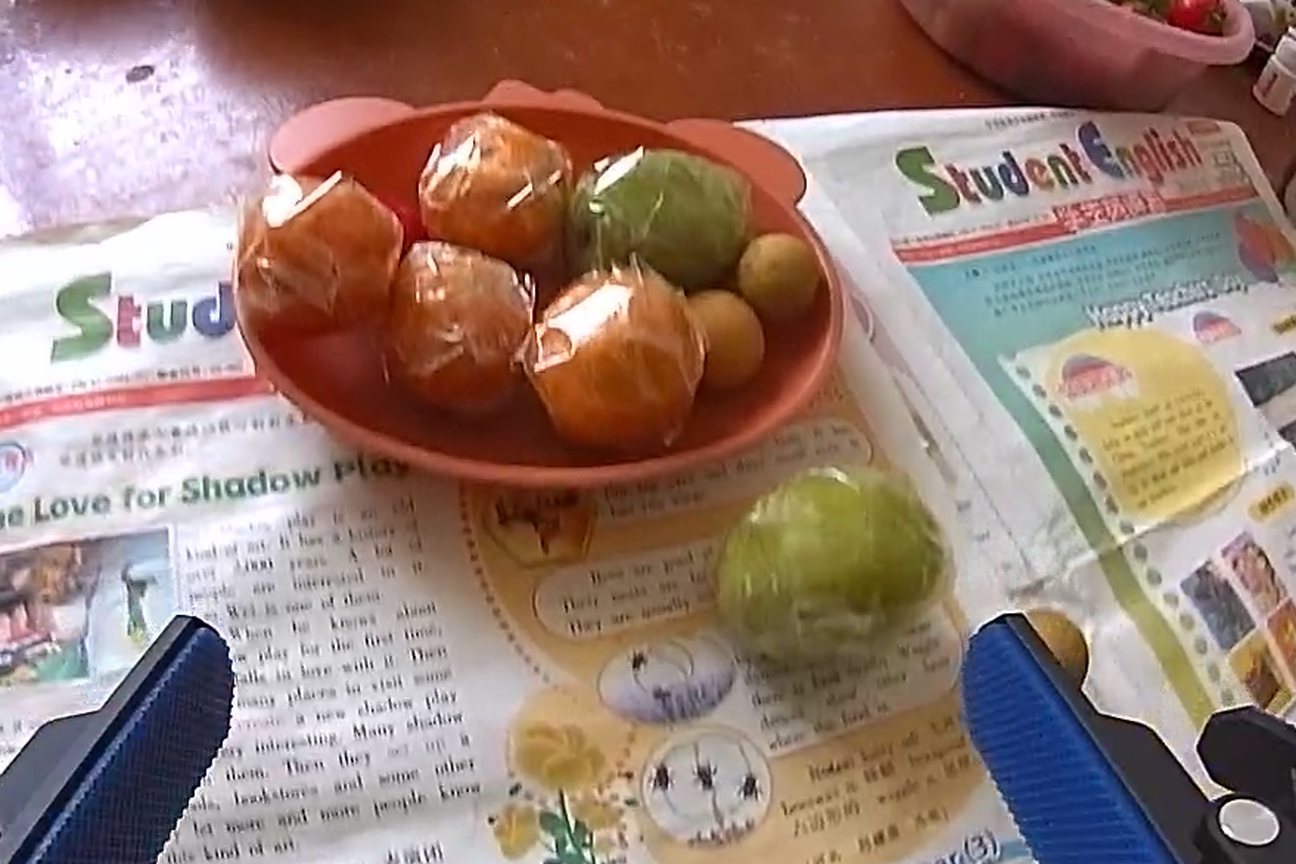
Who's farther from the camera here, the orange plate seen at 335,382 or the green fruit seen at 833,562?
orange plate
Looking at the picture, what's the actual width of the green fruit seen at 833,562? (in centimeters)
5.0
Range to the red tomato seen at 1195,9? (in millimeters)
346
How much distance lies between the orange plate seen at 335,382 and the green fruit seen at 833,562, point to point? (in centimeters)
12.1
